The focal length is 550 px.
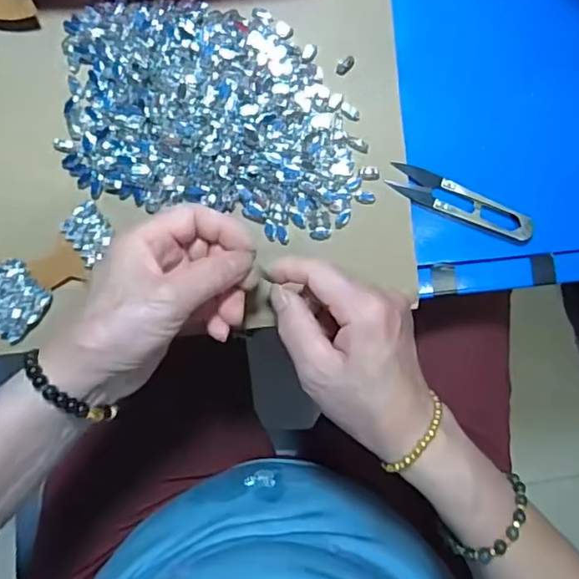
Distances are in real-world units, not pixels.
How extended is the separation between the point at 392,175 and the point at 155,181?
0.150m

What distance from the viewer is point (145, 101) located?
0.342 metres

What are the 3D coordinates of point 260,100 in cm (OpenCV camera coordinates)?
(-1.7, -12.0, 33.7)

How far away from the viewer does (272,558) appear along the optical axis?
32.9 cm

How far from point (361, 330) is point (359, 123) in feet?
0.483

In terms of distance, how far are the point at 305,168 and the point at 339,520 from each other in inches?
9.59

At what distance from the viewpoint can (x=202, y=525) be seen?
0.406 metres

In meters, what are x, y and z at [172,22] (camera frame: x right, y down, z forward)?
(-0.072, -0.169, 0.338)

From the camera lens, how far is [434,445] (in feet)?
0.988

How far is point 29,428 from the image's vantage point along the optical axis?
281 millimetres

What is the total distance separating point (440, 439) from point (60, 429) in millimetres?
190

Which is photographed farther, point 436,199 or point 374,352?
point 436,199

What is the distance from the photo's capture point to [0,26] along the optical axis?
0.349m

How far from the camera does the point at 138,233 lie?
29.9cm

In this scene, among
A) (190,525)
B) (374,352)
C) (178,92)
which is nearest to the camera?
(374,352)

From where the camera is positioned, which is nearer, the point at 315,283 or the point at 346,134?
the point at 315,283

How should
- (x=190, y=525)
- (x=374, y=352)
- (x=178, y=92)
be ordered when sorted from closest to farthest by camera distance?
(x=374, y=352) < (x=178, y=92) < (x=190, y=525)

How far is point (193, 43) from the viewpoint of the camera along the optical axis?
0.336 m

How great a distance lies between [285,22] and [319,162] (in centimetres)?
9.5

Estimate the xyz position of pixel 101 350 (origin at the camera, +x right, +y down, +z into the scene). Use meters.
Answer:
(-0.084, 0.025, 0.274)

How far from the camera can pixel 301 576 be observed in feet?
1.050

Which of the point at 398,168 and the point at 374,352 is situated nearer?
the point at 374,352

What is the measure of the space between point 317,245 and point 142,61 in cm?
15.7
